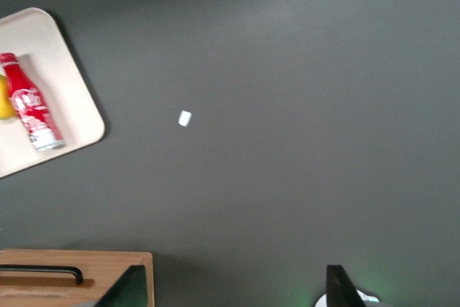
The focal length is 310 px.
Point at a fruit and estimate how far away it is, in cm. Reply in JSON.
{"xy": [3, 99], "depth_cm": 58.1}
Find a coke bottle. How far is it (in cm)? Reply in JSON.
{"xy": [31, 102], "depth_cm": 58.1}
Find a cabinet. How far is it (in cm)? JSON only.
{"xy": [75, 293], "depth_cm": 51.3}
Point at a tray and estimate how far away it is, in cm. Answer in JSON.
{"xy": [78, 110], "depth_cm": 62.4}
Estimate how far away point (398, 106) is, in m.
0.648
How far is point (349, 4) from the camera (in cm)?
60.2
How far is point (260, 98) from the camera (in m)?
0.633
